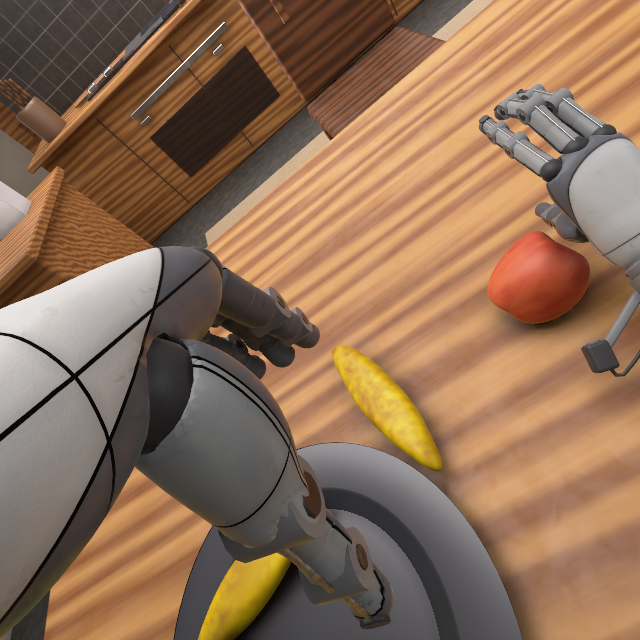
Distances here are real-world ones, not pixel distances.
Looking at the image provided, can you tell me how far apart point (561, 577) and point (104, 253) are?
2.35m

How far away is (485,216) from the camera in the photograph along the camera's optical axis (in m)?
0.57

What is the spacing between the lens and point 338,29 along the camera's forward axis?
1608mm

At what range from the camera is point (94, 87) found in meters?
2.46

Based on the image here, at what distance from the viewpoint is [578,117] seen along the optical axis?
1.097 feet

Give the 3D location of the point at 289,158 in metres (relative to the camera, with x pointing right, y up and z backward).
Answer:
(-0.202, 1.070, -2.686)

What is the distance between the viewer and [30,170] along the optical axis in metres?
2.54

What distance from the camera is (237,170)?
305.1 centimetres

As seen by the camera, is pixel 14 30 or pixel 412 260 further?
pixel 14 30

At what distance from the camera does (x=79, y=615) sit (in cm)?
62.4

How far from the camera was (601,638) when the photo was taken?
0.31 meters

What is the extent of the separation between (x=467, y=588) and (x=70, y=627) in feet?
2.04

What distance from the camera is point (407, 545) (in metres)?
0.41

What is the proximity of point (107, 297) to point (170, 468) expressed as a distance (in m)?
0.04

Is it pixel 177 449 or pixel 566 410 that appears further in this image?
pixel 566 410

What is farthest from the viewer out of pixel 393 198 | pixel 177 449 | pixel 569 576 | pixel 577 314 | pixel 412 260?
pixel 393 198

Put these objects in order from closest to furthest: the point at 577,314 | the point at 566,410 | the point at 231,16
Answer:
the point at 566,410 < the point at 577,314 < the point at 231,16

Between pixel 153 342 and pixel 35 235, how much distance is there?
2082 mm

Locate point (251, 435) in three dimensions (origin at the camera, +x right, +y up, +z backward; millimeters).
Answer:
(-15, -25, -89)

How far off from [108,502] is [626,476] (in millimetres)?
428

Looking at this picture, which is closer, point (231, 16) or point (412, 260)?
point (412, 260)

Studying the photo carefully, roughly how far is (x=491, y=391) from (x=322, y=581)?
0.38 metres

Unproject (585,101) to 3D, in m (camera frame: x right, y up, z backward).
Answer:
(0.377, 0.310, -0.575)
